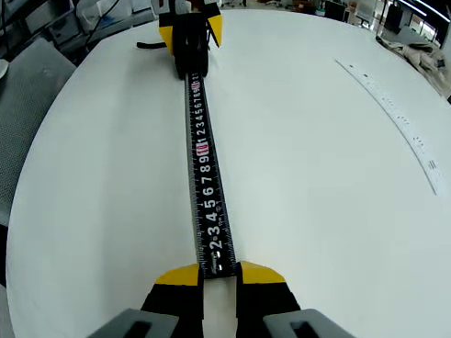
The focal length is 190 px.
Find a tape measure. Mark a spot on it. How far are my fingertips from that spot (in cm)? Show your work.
Where the fingertips would meet: at (227, 262), depth: about 12.5 cm
Tape measure: at (217, 261), depth: about 11.4 cm
Forward = object depth - fingertip depth = 11.4 - 12.5 = -1.1 cm
Right of the fingertips: about -0.7 cm
Down from the fingertips: about -0.6 cm
Straight-line distance = sqrt(forward^2 + right^2 + down^2) = sqrt((-1.1)^2 + (-0.7)^2 + (-0.6)^2) = 1.4 cm
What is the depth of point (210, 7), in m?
0.196
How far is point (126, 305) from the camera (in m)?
0.110
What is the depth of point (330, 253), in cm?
12.5
